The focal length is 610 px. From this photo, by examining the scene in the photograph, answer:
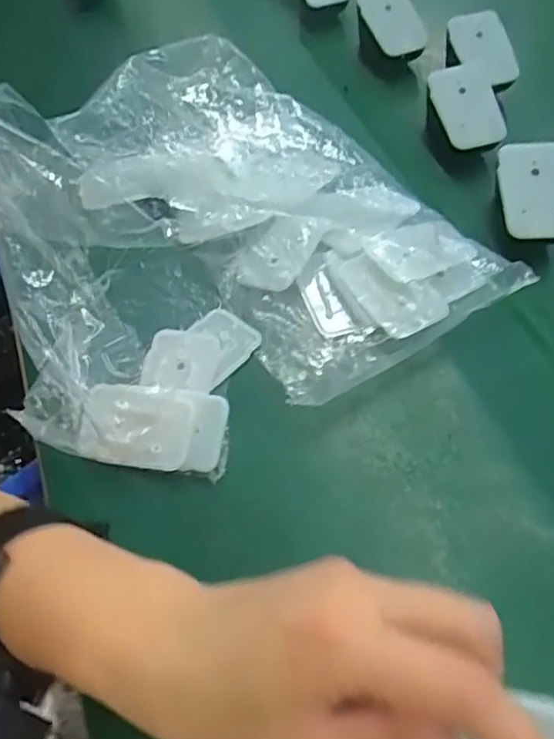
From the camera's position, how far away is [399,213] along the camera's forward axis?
1.308 ft

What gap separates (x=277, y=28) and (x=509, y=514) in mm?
809

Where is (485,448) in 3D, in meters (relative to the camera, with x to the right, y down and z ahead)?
(0.113, 0.043, 0.331)

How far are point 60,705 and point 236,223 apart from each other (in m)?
0.339

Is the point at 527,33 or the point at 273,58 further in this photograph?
the point at 527,33

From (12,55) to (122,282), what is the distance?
0.603 m

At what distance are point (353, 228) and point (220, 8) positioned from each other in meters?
0.562

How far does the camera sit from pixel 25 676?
0.768 ft

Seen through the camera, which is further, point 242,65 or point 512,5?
point 512,5

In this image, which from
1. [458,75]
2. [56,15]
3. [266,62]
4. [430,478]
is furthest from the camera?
[266,62]

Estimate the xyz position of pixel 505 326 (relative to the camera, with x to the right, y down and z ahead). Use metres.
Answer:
(0.136, -0.025, 0.366)

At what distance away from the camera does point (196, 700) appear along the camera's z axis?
17.9 cm

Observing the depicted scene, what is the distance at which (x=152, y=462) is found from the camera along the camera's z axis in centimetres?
33.5

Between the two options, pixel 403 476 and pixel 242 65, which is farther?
pixel 242 65

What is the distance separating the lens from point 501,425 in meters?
0.338

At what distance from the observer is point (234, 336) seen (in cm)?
38.0

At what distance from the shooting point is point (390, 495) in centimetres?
32.1

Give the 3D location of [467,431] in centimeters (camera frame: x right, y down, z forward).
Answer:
(10.5, 3.5, 33.7)

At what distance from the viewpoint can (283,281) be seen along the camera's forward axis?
0.389 metres

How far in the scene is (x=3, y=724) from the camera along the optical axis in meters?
0.218

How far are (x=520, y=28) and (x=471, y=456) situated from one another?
130.0 centimetres

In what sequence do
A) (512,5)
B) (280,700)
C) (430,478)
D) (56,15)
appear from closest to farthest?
1. (280,700)
2. (430,478)
3. (56,15)
4. (512,5)

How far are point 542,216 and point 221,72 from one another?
25.8 centimetres
